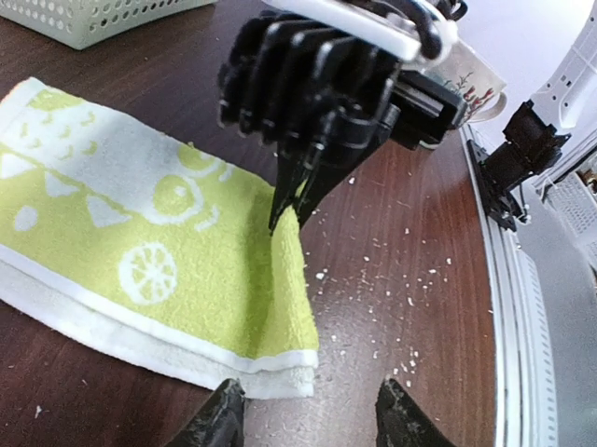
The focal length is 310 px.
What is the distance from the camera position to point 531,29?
1.411 ft

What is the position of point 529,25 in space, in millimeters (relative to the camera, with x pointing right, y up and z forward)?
(451, 420, 427)

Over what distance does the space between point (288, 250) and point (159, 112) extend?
0.154 m

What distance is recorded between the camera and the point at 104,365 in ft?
0.364

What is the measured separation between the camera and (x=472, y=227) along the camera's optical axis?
0.331 metres

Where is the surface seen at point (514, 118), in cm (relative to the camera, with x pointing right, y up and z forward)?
(29.7, 16.3, 36.0)

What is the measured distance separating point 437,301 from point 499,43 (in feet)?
1.933

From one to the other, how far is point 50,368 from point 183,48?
11.84 inches

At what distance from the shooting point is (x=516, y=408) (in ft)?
0.684

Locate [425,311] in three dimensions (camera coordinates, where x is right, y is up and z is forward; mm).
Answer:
(90, -59, 220)

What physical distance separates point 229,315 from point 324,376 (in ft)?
0.205

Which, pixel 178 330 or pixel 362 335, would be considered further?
pixel 362 335

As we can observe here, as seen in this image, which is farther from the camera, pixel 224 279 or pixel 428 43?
pixel 224 279

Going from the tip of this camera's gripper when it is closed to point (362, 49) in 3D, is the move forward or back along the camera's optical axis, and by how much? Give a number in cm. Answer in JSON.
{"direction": "back", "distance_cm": 4.3}

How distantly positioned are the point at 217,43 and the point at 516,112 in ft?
1.322

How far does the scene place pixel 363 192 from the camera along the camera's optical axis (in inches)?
10.37

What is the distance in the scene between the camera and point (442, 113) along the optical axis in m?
0.117

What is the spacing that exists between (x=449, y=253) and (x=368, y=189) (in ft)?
0.326

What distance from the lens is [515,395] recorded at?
0.710ft

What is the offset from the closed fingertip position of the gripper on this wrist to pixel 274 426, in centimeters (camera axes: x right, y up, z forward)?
(-1.6, -4.0, 3.9)

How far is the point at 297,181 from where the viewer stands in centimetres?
15.2

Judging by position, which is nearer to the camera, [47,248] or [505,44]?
[47,248]

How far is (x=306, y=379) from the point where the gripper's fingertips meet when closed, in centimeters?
2.2

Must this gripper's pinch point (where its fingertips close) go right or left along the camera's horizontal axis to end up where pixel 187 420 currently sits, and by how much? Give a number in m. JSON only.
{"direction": "left", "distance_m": 0.054}

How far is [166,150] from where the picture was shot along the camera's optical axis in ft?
0.561

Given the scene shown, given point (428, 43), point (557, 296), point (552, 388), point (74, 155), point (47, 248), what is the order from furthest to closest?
point (557, 296) → point (552, 388) → point (74, 155) → point (47, 248) → point (428, 43)

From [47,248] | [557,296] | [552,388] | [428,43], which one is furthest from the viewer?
[557,296]
